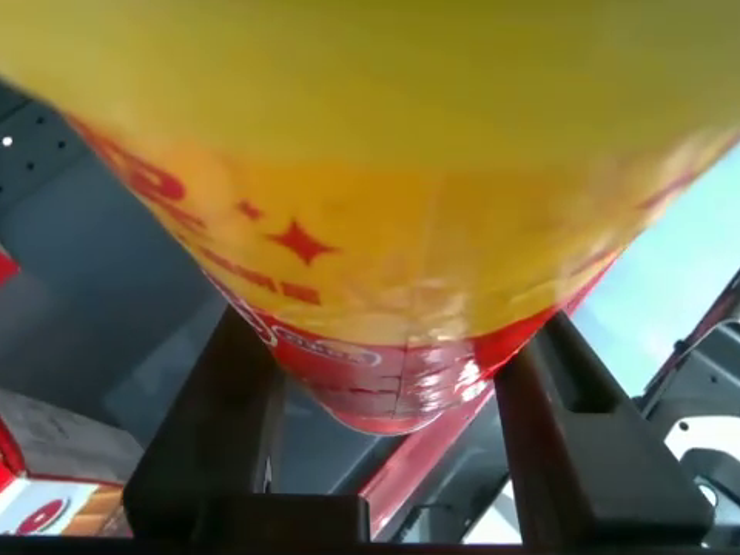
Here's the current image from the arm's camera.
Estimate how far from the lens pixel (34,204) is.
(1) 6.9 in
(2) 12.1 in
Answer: (2) 12.1 in
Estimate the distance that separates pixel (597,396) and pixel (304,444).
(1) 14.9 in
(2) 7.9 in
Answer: (2) 7.9 in
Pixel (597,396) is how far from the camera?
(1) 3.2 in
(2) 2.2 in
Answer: (1) 3.2 in
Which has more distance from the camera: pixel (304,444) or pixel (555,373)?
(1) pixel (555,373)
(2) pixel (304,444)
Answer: (2) pixel (304,444)
